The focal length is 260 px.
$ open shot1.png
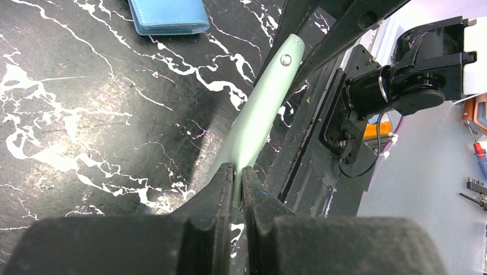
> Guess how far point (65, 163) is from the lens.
20.5cm or so.
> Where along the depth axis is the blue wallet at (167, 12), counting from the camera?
24.8cm or so.
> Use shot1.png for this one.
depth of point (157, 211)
Close to 23.4cm.
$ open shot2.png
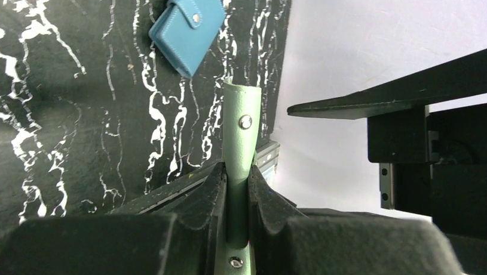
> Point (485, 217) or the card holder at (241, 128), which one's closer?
Going with the card holder at (241, 128).
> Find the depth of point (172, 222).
About 3.3cm from the camera.
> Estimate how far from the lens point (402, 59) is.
Somewhere near 51.6cm.
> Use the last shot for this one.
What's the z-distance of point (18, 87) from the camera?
It's roughly 19.3cm from the lens.
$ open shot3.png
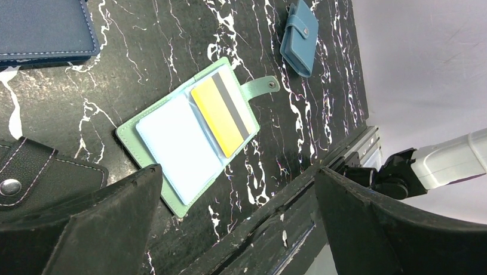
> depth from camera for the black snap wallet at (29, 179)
That's 15.0cm.
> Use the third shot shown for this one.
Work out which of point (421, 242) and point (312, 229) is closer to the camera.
Looks like point (421, 242).
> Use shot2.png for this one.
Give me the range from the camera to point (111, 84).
Roughly 25.8cm.
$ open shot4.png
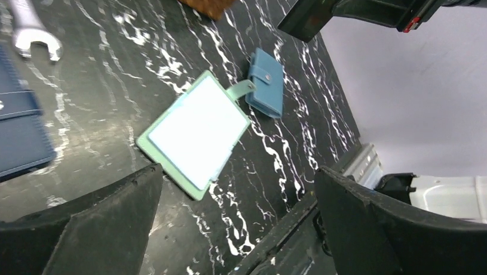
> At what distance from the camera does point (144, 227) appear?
About 12.3cm from the camera.
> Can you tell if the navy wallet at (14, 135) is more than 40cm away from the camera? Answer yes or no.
No.
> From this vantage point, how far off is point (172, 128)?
I'd estimate 31.0cm.
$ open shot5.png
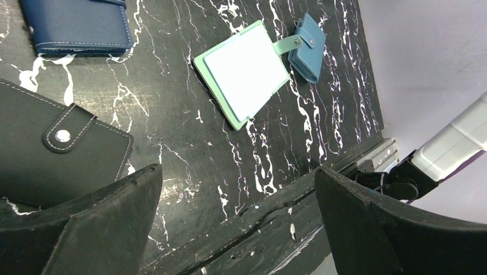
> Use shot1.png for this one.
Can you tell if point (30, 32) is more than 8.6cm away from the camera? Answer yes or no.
Yes.
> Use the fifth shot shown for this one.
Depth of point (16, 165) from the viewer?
Estimated at 17.6cm.
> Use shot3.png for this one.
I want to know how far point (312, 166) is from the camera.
About 46.1cm from the camera.
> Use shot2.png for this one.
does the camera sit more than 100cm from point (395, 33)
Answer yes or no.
No.
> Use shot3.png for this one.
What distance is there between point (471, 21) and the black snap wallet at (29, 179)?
78.5cm or so.
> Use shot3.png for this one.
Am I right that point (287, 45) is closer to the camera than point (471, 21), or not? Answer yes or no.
Yes.
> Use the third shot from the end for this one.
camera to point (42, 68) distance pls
Estimated at 17.6cm.
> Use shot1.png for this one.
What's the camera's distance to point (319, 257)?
I'd say 3.0cm.
